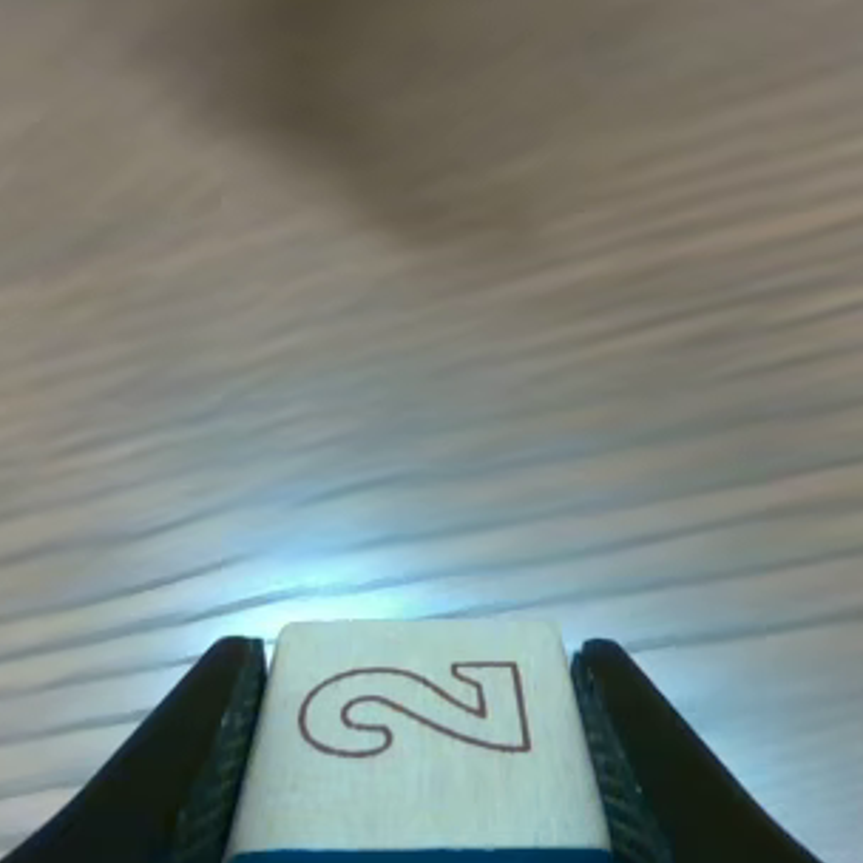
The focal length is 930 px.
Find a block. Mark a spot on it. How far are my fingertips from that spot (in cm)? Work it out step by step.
Where the fingertips would meet: at (401, 688), depth ~ 9.5 cm
Block: at (418, 770), depth ~ 7.2 cm
Ahead = object depth - fingertip depth = 7.2 - 9.5 = -2.3 cm
Right of the fingertips ~ 0.2 cm
Down from the fingertips ~ -0.2 cm
Distance = sqrt(ahead**2 + right**2 + down**2) = sqrt((-2.3)**2 + 0.2**2 + (-0.2)**2) = 2.3 cm
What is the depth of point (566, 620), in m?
0.21
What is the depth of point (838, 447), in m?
0.20
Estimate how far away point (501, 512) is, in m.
0.20
